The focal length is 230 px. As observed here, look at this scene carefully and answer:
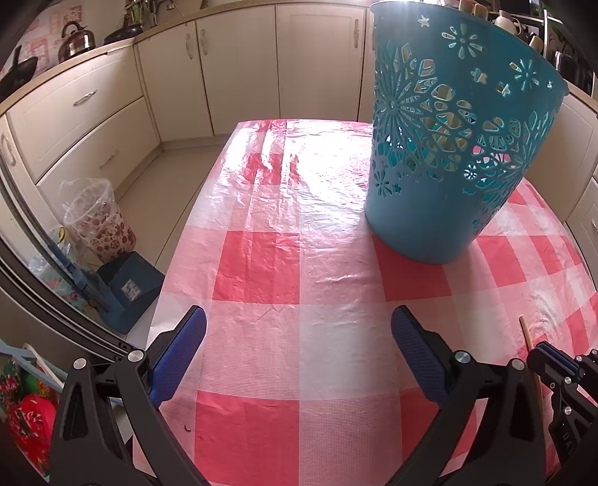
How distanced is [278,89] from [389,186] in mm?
1027

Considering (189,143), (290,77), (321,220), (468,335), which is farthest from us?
(189,143)

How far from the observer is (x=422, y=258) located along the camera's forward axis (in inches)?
5.98

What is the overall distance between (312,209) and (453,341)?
149 mm

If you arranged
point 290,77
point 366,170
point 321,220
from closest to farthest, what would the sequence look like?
point 321,220 < point 366,170 < point 290,77

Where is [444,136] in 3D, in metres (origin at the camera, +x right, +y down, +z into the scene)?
(0.069, -0.050, 0.084)

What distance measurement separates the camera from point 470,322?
0.12 meters

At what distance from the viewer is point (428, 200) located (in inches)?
4.56

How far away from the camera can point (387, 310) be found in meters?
0.13

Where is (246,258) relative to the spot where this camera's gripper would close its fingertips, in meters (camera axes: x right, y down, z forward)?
(-0.035, -0.024, 0.026)

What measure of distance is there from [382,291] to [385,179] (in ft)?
0.24

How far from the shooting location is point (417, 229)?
0.14 metres

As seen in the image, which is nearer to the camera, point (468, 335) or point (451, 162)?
point (451, 162)

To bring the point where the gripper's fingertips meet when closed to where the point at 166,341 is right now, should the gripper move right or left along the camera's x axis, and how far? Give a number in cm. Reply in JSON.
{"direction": "left", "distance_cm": 5.2}

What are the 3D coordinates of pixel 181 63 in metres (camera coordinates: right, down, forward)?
(-0.568, -0.875, 0.762)

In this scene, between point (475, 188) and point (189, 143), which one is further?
point (189, 143)

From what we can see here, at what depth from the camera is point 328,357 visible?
0.378 ft

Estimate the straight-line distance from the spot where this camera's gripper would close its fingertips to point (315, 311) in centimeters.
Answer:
1.3

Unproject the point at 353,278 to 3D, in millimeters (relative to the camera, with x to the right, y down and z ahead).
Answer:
(37, 24, 148)

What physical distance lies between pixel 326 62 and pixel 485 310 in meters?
1.05

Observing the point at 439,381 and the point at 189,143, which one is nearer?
the point at 439,381

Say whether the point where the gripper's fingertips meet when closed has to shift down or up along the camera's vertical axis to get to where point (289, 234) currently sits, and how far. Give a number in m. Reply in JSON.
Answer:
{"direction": "up", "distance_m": 0.041}

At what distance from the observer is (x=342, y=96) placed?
0.89 m

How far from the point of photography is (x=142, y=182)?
1.00m

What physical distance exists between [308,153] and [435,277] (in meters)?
0.18

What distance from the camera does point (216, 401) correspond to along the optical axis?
0.10 meters

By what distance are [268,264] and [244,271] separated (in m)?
0.02
